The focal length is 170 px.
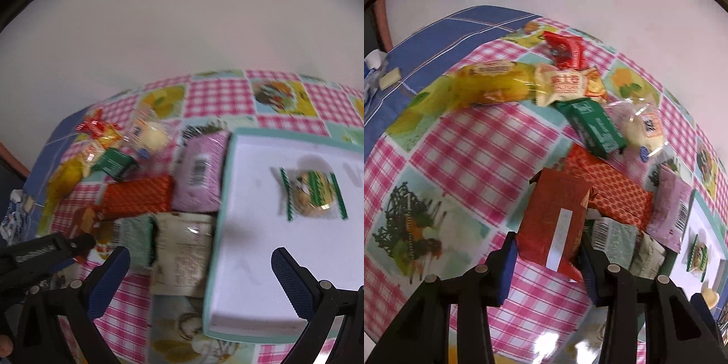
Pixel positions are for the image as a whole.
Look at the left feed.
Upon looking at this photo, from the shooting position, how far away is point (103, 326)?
0.486 ft

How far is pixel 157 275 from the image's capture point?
0.15 m

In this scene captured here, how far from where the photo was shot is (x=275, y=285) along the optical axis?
12.6 cm

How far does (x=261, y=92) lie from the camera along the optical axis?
0.884 ft

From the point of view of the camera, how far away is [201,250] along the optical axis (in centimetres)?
15.2

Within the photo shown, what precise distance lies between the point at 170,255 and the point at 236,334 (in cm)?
9.9

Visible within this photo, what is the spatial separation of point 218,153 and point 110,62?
1.359 ft

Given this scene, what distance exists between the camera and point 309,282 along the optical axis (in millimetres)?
55

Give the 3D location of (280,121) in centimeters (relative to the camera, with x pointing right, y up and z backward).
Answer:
(15.1, 10.0, -22.9)

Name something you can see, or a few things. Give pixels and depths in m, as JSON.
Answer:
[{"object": "white tray", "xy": [302, 249], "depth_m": 0.134}, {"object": "pink pack", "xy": [201, 174], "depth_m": 0.172}, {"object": "green-striped biscuit packet", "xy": [312, 193], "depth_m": 0.139}]

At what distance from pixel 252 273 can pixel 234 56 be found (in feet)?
1.36

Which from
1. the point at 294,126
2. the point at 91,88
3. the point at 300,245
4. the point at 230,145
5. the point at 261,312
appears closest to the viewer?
the point at 261,312

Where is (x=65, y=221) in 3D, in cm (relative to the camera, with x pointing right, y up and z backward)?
(-21.4, -6.5, -25.5)

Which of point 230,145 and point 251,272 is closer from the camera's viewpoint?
point 251,272

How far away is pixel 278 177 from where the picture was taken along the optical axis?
0.599 ft

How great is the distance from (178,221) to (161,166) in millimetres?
103

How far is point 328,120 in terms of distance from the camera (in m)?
0.20

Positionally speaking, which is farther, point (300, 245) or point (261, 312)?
point (300, 245)
